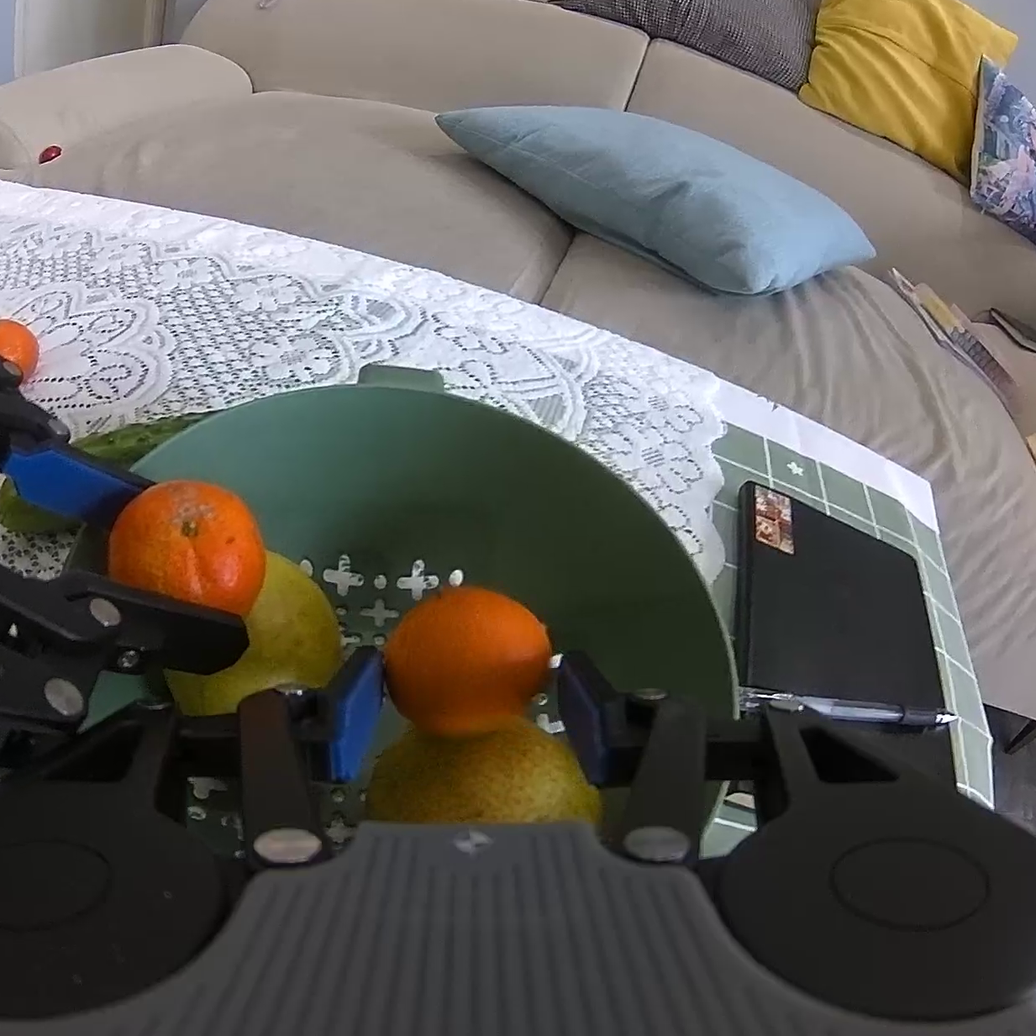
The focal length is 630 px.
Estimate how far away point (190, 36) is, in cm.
99.2
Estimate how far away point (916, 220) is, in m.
0.880
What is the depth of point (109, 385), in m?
0.321
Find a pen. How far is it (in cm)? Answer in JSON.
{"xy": [928, 717], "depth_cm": 24.9}
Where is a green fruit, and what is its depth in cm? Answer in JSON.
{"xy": [294, 625], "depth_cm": 18.6}
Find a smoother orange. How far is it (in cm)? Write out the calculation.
Pixel: (466, 659)
Edge pixels: (417, 725), (514, 601)
Size in the image = sqrt((514 - 417)**2 + (725 - 601)**2) = 157 px
Physical size ~ 3.6 cm
Depth = focal length * physical size / size in the image = 630 * 3.6 / 157 = 14.4 cm
